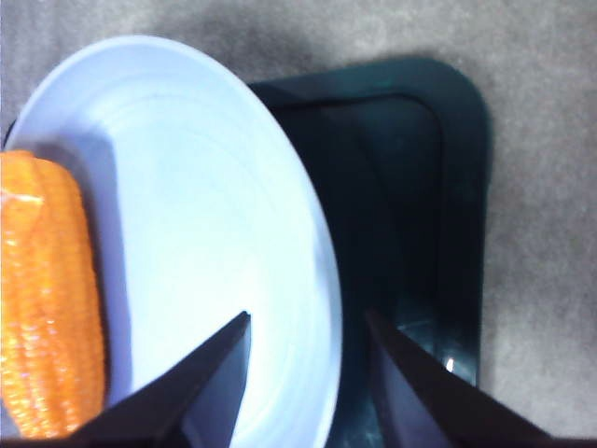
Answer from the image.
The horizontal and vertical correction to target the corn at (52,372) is eleven centimetres left and five centimetres down.
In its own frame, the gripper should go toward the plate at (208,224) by four centimetres left and one centimetre up.
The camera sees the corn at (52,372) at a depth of eighteen centimetres.
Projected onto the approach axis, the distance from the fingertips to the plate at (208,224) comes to six centimetres.
